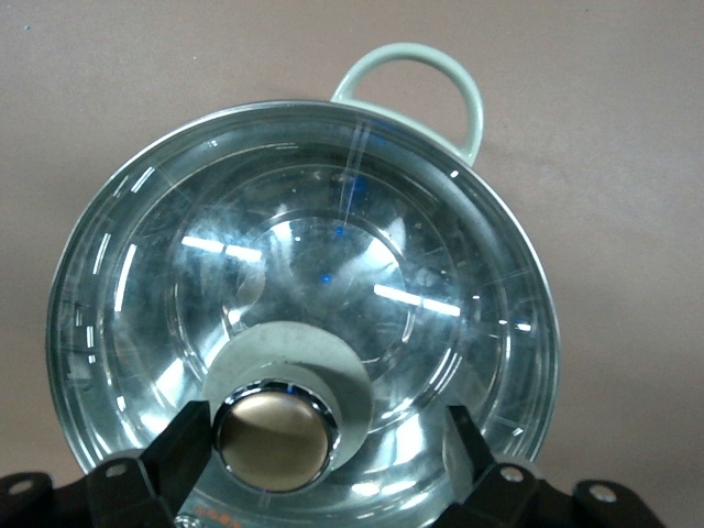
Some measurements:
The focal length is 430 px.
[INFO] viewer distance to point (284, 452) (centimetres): 14.3
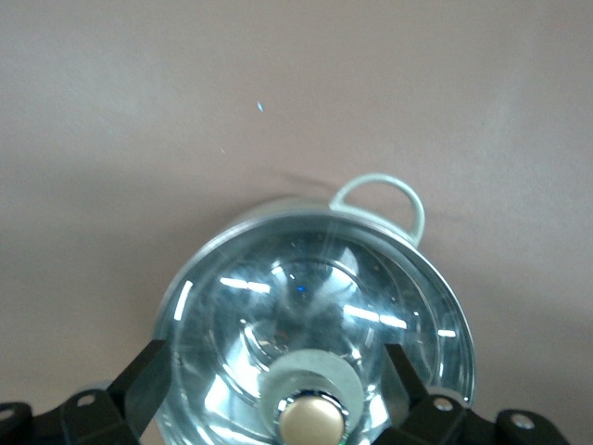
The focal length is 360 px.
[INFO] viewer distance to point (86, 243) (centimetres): 39.0
